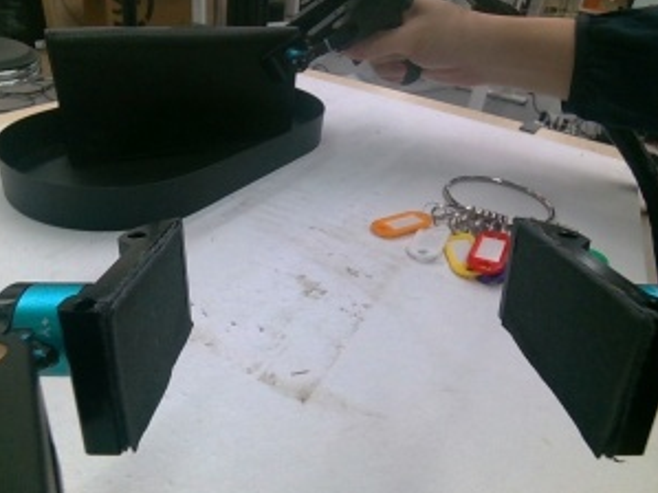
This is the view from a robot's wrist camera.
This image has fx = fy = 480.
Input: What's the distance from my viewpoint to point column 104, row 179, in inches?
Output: 13.2in
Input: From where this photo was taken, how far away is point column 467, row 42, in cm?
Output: 39.0cm
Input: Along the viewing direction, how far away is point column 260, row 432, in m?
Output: 0.183m
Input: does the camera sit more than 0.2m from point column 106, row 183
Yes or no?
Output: yes
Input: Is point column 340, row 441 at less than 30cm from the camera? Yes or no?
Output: yes
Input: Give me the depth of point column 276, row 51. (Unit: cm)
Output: 38.1cm
